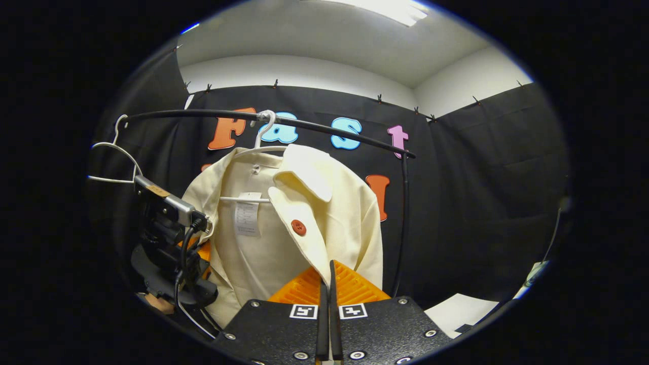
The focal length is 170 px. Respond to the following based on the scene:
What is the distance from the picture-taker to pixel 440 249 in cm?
88.8

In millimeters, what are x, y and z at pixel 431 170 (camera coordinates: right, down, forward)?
(841, -146, 1080)

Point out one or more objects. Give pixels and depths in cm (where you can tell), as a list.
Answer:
- black rail [324, 129]: 34.8 cm
- cream shirt [263, 243]: 24.0 cm
- empty white hanger [114, 162]

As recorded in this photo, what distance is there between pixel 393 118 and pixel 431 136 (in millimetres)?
432

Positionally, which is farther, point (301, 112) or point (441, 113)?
point (441, 113)

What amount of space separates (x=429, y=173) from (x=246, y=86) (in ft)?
5.245

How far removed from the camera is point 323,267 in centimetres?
11.5

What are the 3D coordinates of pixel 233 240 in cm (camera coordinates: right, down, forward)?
(-16.9, 11.3, 25.1)

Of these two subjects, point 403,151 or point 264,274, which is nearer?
point 264,274

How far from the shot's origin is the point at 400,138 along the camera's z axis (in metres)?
1.055

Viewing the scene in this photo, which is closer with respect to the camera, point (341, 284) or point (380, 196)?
point (341, 284)

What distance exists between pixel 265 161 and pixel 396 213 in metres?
0.890

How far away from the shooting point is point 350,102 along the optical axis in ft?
3.377

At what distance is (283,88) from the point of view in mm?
952

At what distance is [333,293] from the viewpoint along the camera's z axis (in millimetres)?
86

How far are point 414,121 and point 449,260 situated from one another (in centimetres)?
127.3

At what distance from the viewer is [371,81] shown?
1.727 metres

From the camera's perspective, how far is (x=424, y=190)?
1.028 meters
